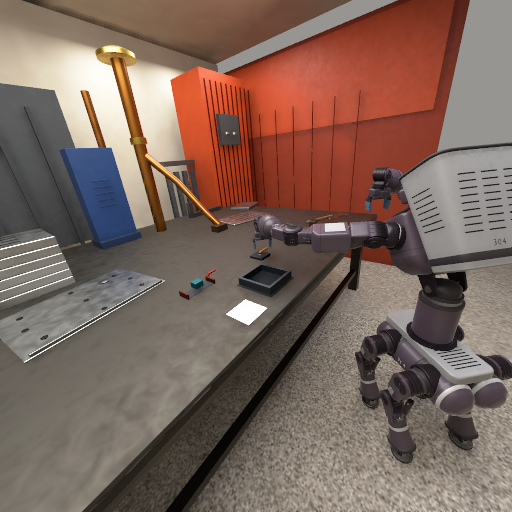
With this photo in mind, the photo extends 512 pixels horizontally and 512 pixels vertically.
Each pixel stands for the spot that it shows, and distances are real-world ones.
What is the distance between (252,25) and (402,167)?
2.462 metres

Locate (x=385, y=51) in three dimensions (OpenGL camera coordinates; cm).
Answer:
(130.6, 206.2, -225.5)

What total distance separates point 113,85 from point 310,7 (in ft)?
7.826

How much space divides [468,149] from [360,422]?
1.435 meters

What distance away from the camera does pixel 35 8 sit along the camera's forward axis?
2046mm

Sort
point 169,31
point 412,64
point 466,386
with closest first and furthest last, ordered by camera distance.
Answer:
point 466,386 → point 412,64 → point 169,31

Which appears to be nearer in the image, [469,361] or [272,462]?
[469,361]

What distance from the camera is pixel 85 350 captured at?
32.56 inches

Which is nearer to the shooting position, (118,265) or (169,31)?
(118,265)

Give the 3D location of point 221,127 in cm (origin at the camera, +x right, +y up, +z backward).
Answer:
(-43.6, 162.3, -282.4)

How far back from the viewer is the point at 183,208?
312.4cm

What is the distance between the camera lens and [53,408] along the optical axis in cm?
63.0

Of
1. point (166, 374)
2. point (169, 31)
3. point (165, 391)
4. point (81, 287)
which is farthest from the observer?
point (169, 31)

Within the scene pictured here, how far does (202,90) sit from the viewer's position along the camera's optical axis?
2.604 meters

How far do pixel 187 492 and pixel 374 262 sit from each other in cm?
304.8

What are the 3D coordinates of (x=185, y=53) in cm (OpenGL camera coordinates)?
(-101.6, 291.8, -322.1)

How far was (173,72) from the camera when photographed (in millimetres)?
3120

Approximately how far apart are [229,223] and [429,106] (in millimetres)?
2289

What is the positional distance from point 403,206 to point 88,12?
3.911m

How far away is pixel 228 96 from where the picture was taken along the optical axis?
9.558 feet

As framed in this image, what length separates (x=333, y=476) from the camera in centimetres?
109.0

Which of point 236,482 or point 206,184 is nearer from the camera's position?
point 236,482

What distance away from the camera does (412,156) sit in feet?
8.009
